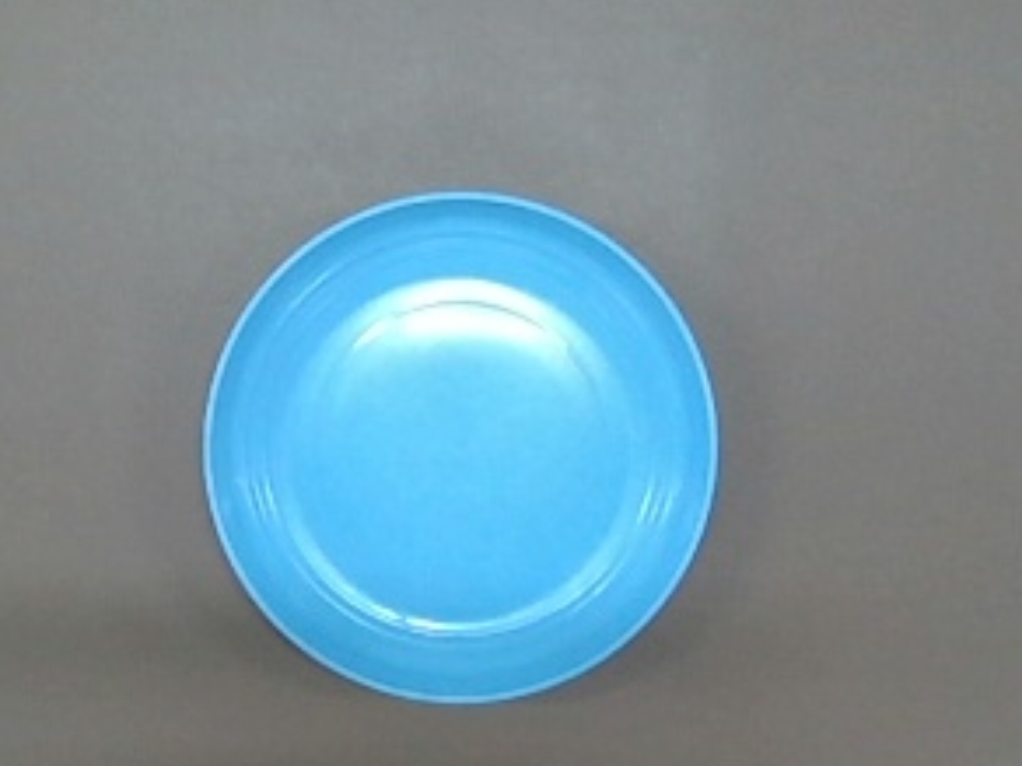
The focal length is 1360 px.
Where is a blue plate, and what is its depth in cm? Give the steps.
Position in the image: (463, 407)
Opposite edges: (208, 447), (715, 447)
Span in pixels = 715 − 208 = 507 px
Real span ≈ 19.7 cm
Depth = focal length × real span ÷ span in pixels = 1360 × 19.7 ÷ 507 = 52.8 cm
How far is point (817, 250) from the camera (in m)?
0.540
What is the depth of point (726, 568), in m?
0.558
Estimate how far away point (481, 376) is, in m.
0.539
